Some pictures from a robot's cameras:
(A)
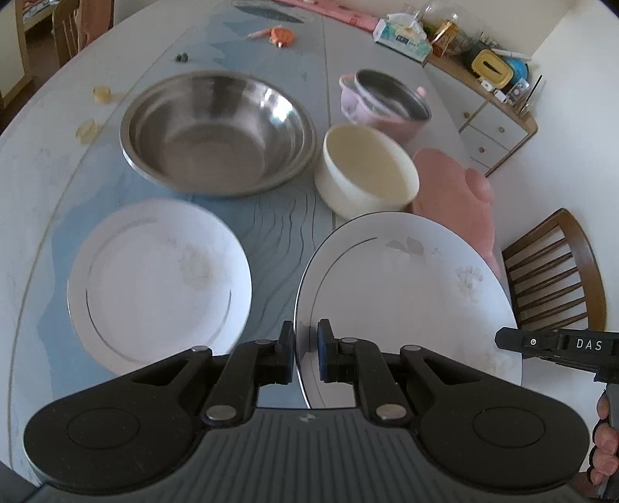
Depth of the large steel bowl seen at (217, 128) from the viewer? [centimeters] 30.4
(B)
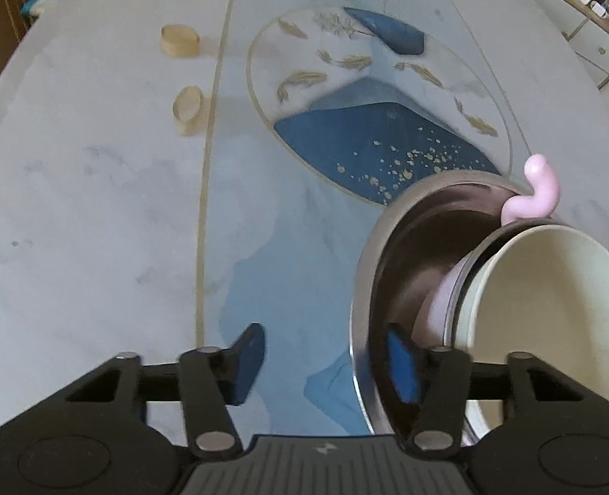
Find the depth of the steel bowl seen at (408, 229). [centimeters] 16.8
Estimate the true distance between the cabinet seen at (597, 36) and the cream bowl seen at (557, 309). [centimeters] 116.6
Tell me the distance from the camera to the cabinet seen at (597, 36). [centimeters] 71.7
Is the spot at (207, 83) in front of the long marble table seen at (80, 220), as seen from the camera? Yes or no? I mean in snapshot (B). No.
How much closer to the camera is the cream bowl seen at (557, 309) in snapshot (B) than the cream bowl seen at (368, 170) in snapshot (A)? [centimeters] 18.5
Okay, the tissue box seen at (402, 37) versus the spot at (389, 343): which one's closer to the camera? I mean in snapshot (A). spot at (389, 343)
